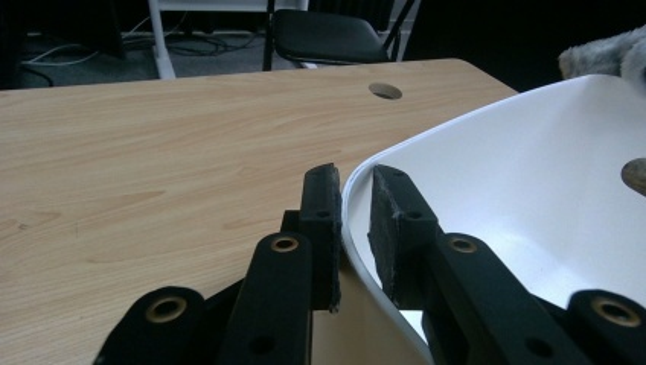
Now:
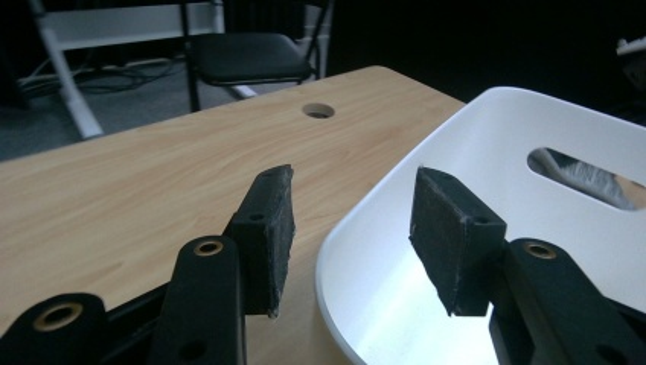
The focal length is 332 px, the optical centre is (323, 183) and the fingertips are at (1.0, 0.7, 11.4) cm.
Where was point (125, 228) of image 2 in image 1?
[174, 162]
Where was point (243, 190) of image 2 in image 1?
[292, 151]
